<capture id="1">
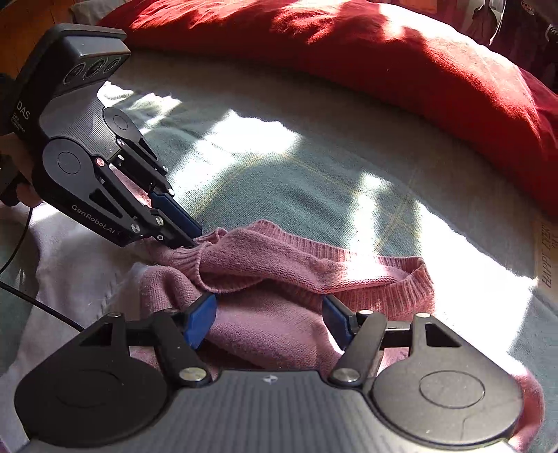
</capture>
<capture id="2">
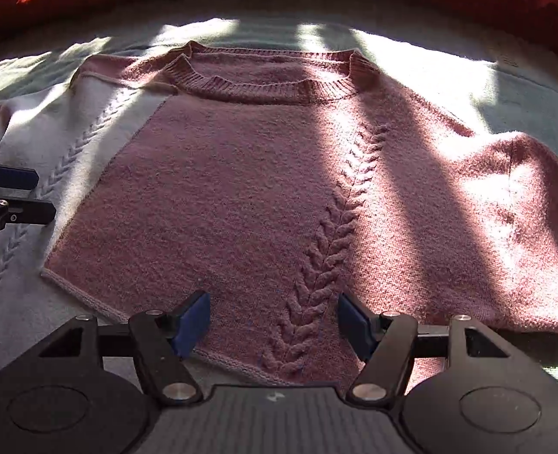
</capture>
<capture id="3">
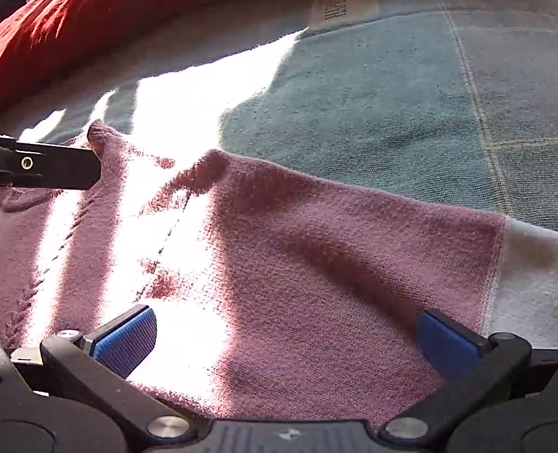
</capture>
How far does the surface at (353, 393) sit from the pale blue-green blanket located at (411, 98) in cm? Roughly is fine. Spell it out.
nineteen centimetres

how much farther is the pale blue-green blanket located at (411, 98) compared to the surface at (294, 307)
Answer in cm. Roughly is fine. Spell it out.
seven centimetres

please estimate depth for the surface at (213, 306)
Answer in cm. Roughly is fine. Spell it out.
twenty-one centimetres

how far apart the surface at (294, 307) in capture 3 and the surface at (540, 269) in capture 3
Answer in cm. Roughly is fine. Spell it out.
twelve centimetres

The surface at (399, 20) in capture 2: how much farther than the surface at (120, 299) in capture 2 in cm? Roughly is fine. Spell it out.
twenty centimetres

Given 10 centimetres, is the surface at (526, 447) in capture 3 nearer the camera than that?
yep

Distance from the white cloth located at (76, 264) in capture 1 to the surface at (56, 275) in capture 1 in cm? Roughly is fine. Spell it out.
three centimetres

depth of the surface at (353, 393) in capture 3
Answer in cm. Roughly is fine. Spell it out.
fifteen centimetres

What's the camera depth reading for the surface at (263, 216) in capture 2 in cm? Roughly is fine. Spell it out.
nineteen centimetres

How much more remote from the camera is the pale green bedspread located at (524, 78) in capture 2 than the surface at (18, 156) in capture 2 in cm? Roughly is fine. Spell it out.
five centimetres

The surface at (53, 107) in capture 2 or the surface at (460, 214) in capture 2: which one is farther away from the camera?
the surface at (53, 107) in capture 2

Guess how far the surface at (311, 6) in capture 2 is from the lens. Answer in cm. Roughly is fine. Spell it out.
thirty-nine centimetres

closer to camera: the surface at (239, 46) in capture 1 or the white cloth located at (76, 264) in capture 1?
the white cloth located at (76, 264) in capture 1

